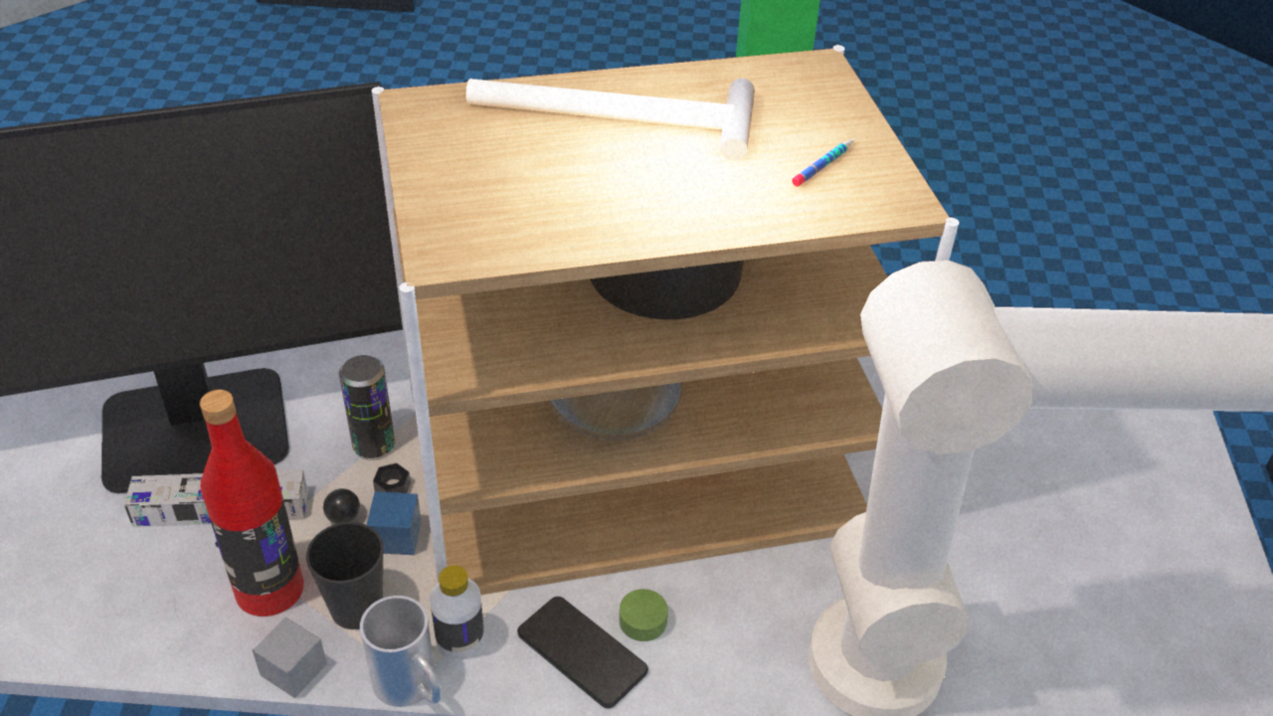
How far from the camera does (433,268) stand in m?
1.116

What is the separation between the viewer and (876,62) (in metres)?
4.029

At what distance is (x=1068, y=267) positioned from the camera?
3.313m

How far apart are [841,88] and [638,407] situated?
409mm

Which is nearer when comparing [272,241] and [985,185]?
[272,241]

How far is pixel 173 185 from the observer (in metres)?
1.341

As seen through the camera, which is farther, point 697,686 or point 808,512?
point 808,512

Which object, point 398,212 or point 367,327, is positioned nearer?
point 398,212

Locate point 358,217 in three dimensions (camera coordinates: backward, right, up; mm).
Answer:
(-1435, -315, 159)

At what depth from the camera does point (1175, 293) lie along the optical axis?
10.657 ft

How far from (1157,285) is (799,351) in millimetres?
2328

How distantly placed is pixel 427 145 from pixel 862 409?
56.0 cm

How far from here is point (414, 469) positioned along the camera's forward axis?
1.553 meters

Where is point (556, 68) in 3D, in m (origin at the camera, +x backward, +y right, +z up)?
(-3.943, -0.249, 0.902)

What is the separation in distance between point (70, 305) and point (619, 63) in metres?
2.772

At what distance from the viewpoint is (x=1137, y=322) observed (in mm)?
1049

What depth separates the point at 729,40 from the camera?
4099mm
